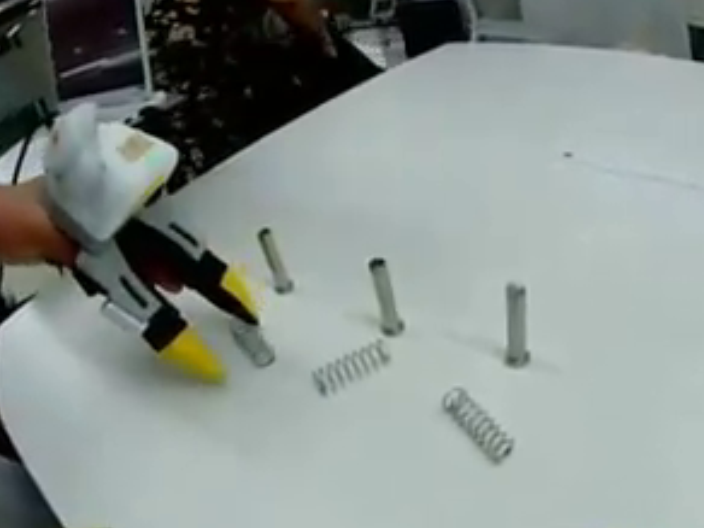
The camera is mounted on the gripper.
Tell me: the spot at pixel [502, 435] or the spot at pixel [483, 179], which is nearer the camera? The spot at pixel [502, 435]
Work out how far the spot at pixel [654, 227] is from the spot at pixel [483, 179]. 19.0 cm
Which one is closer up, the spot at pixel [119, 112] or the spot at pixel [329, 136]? The spot at pixel [119, 112]
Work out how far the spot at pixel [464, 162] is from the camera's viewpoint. 56.7 cm
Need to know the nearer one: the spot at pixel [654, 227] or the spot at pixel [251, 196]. The spot at pixel [654, 227]
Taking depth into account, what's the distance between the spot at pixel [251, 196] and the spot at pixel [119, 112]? 21.3 cm
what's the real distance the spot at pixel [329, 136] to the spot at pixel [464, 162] 25.7 cm
